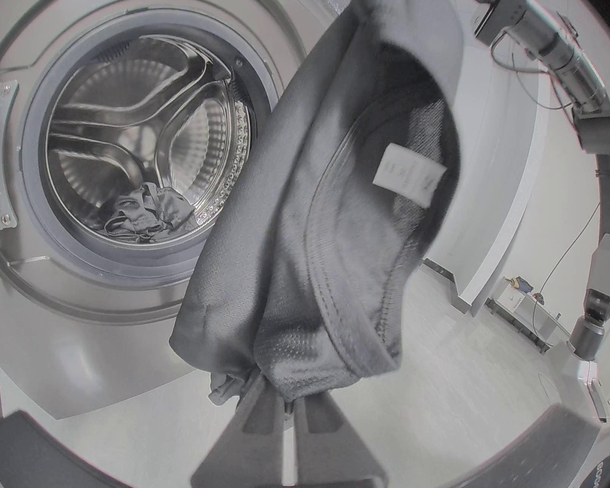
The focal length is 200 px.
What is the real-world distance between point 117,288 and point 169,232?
0.463ft

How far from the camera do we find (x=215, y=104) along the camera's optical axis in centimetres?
42.2

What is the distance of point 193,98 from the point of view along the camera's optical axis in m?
0.364

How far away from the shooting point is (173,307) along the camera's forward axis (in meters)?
0.255

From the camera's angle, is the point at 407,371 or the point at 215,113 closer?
the point at 215,113

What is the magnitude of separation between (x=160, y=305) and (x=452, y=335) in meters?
1.427

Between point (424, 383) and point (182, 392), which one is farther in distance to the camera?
point (424, 383)

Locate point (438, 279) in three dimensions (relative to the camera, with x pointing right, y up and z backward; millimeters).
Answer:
(1500, -381, -1954)

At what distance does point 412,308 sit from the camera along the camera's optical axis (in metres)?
1.121

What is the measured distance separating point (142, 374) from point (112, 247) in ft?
0.821

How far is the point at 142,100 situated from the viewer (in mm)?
274

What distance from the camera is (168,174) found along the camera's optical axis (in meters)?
0.395

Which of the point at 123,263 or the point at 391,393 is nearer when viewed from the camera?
the point at 123,263

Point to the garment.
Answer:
(330,230)

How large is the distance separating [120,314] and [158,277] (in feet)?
0.256

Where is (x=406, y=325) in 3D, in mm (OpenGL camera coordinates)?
(542, -420, -919)

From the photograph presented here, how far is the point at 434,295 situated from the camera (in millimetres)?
1483

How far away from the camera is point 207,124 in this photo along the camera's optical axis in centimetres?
43.0
